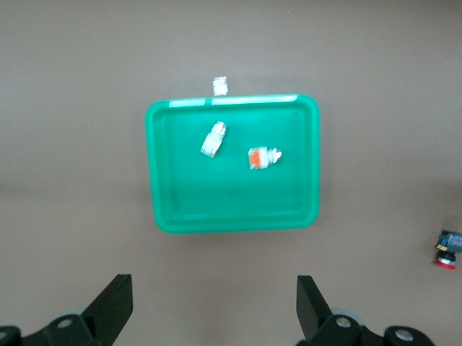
Robot, is the small white scrap under 100 cm from your finger tips? Answer yes or no.
Yes.

How far away along the pointing direction is the green tray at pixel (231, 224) from the gripper fingertips? Roughly is fine.
40 cm.

